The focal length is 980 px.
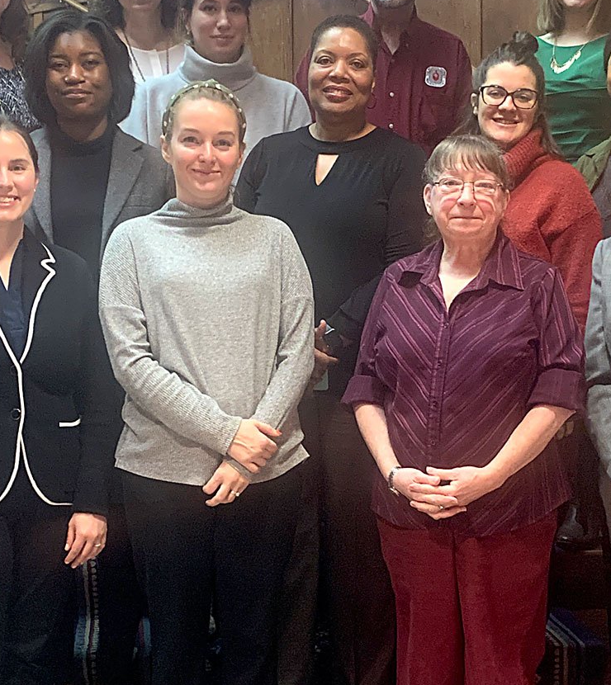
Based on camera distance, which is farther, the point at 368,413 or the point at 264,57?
the point at 264,57

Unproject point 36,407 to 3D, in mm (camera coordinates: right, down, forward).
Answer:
(-488, 119, 1801)

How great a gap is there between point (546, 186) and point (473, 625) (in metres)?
0.88

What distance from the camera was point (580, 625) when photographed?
92.5 inches

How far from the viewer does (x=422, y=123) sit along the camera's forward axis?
2.54 m

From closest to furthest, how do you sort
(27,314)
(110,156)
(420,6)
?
(27,314) < (110,156) < (420,6)

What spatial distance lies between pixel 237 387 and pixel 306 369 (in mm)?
139

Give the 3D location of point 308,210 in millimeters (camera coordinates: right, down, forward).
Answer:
(7, -273, 2064)

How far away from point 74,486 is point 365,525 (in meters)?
0.62

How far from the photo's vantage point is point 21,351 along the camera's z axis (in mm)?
1791

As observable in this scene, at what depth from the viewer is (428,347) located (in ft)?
5.83

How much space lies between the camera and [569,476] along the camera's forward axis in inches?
80.4

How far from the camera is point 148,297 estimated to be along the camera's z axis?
5.94 feet

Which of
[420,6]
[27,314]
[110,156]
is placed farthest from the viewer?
[420,6]

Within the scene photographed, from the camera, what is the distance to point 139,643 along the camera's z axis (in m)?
2.29

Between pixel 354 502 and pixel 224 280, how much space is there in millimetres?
583

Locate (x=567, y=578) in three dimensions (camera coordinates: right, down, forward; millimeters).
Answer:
(668, 602, 2450)

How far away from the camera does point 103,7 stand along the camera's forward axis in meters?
2.63

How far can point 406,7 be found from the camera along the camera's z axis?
2.57 metres

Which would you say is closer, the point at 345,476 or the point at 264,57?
the point at 345,476

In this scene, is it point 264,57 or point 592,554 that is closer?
point 592,554

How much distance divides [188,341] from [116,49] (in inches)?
30.2

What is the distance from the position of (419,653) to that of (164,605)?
0.48 meters
